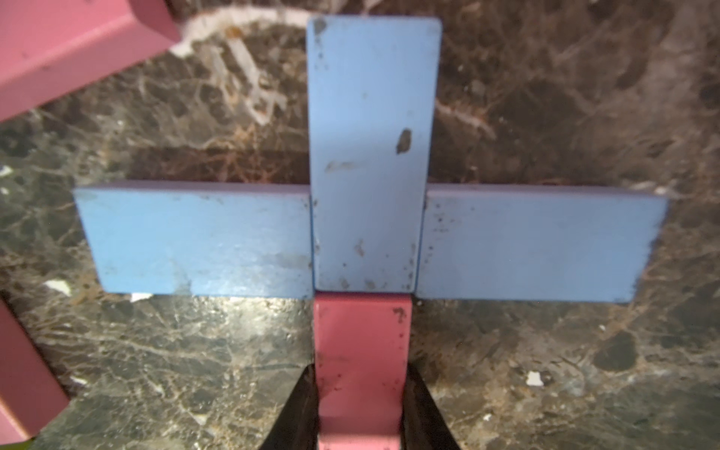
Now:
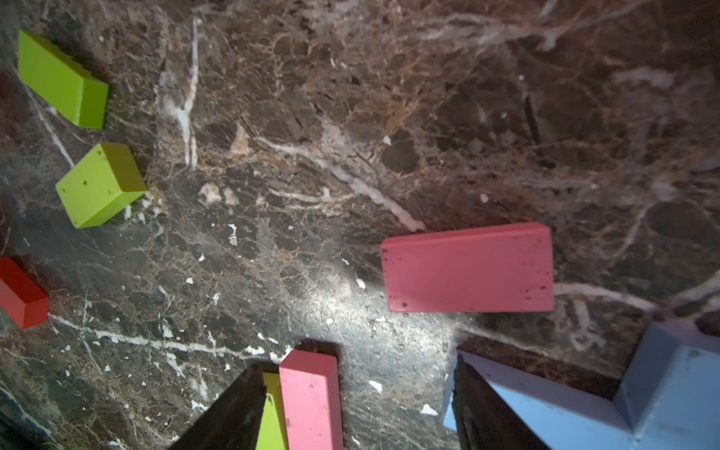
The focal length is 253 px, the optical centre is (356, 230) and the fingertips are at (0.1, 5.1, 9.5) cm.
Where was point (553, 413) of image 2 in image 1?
[211, 203]
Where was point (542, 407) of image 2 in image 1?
[196, 201]
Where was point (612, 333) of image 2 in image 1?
[288, 82]
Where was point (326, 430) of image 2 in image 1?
out of view
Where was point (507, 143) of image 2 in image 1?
out of view
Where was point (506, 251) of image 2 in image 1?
out of view
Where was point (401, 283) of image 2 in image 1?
out of view
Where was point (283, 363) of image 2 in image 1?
out of view
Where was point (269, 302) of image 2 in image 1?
out of view
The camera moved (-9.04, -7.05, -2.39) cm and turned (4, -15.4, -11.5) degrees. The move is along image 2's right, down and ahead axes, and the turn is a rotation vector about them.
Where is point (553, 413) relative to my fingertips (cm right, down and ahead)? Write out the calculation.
In image 1: (211, 203)
Lens distortion: small
Without the rotation = (211, 203) rotated by (-4, 15.4, 11.5) degrees = (297, 204)
Shift in x = 297 - 553 = -256 px
Pixels from centre = 297 - 356 = -59 px
Depth = (focal length · move right - pixels from centre · move ahead) / shift = (253 · (-9.04) - (-59) · (-2.39)) / (-256) = (-2287.12 - 141.01) / (-256) = -2428.13 / (-256) = 9.5 cm
Right of the camera ≈ 7.4 cm
Down from the camera ≈ 6.4 cm
Offset = (right, down, depth) - fingertips = (7.4, 6.4, 9.5) - (0.1, 5.1, 9.5) = (7.3, 1.3, 0.0) cm
Would closing now pinch that exact spot? no
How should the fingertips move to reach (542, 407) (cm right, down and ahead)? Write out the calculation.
In image 1: (196, 201)
Lens distortion: small
Without the rotation = (196, 201) rotated by (-4, 15.4, 11.5) degrees = (286, 200)
Shift in x = 286 - 542 = -256 px
Pixels from centre = 286 - 356 = -70 px
Depth = (focal length · move right - pixels from centre · move ahead) / shift = (253 · (-9.04) - (-70) · (-2.39)) / (-256) = (-2287.12 - 167.3) / (-256) = -2454.42 / (-256) = 9.6 cm
Right of the camera ≈ 7.1 cm
Down from the camera ≈ 6.3 cm
Offset = (right, down, depth) - fingertips = (7.1, 6.3, 9.6) - (0.1, 5.1, 9.5) = (7.0, 1.2, 0.1) cm
Would closing now pinch that exact spot? no
